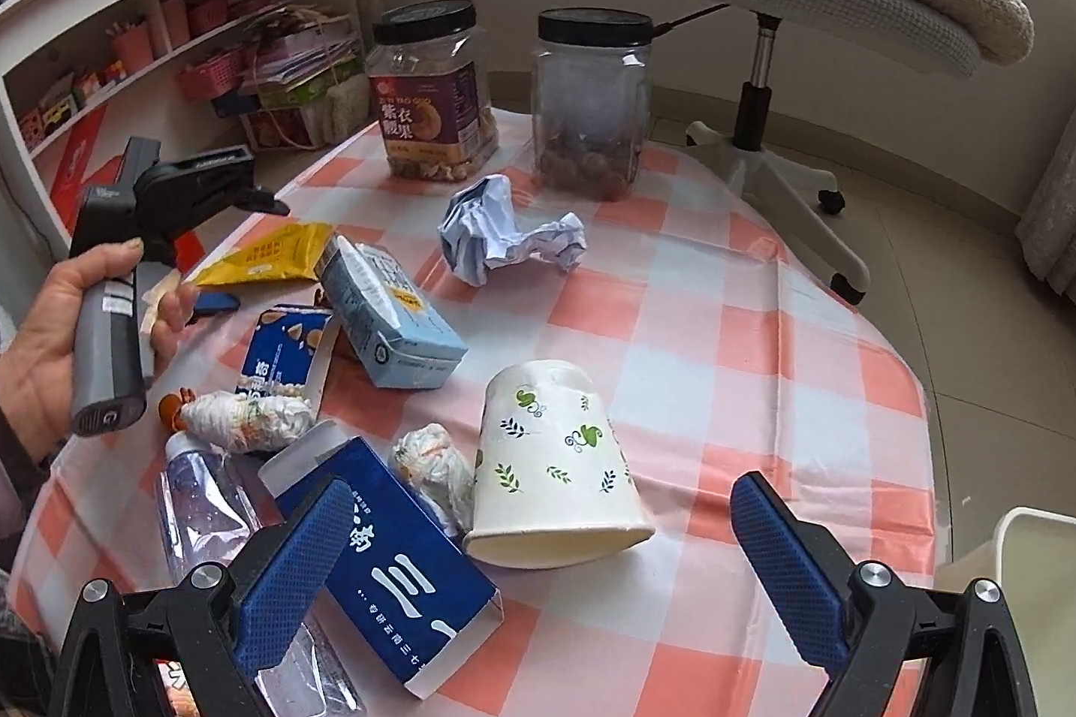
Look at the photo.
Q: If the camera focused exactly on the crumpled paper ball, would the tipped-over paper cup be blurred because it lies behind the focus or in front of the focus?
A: in front of the focus
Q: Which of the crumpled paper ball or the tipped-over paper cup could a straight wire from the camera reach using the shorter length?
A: the tipped-over paper cup
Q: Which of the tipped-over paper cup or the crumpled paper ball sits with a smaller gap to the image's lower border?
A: the tipped-over paper cup
